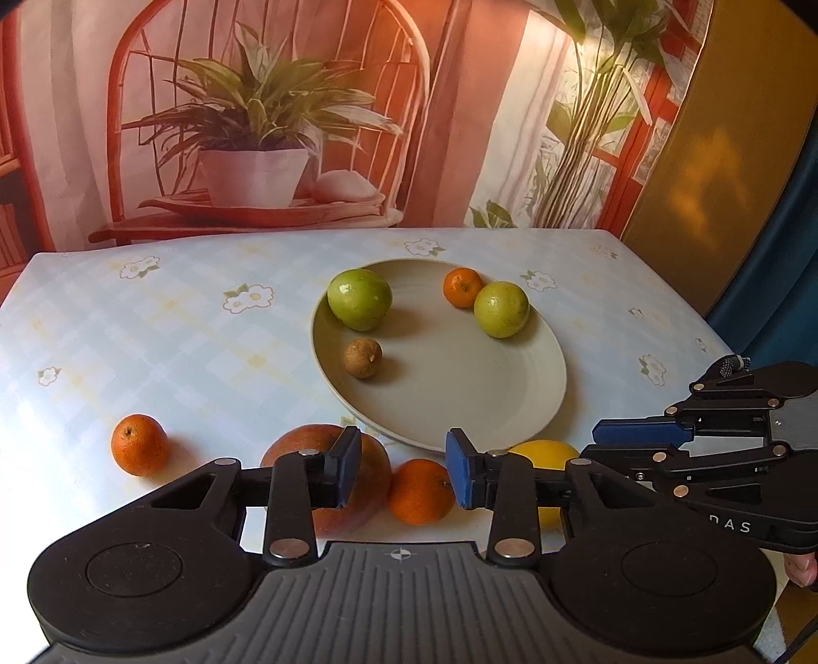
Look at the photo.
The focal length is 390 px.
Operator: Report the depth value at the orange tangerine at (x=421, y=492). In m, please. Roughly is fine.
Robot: Somewhere near 0.19 meters.
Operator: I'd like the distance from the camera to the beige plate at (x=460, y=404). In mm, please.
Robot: 267 millimeters from the camera.
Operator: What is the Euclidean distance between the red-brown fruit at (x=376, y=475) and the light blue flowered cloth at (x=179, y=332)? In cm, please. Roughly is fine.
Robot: Close to 20 centimeters.
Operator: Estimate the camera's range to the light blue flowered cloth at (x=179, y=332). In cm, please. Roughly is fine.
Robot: Looks like 27 centimeters.
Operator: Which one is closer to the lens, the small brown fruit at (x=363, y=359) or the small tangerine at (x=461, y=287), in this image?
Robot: The small brown fruit, by the look of it.
